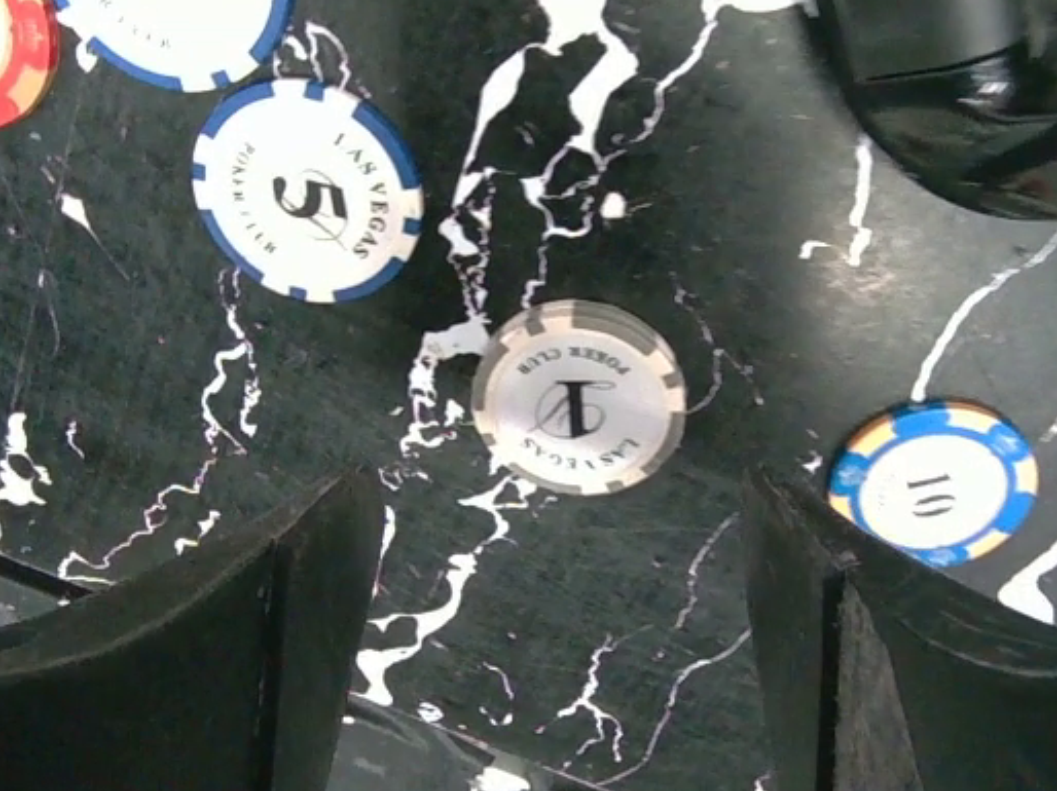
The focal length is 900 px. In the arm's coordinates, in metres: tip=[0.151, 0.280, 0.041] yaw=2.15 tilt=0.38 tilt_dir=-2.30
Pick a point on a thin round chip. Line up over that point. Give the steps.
Thin round chip: pixel (307, 175)
Spot straight below the gripper: (571, 414)
Gap right in the image ~ -0.045 m
Gap up in the image ~ 0.044 m
Image right, in the arm's axes = (cos(yaw), sin(yaw)) = (cos(2.15), sin(2.15)) = (-0.547, 0.837)
Image up, in the arm's axes = (-sin(yaw), cos(yaw)) = (-0.837, -0.547)
Move = gap right * image right + gap up * image up = -0.045 * (-0.547, 0.837) + 0.044 * (-0.837, -0.547) = (-0.012, -0.062) m
Target = tip + move = (0.151, 0.280) + (-0.012, -0.062) = (0.139, 0.218) m
Distance to move = sqrt((-0.012)**2 + (-0.062)**2) = 0.063 m
Lined up already (within 0.02 m)? 0.063 >= 0.02, so no
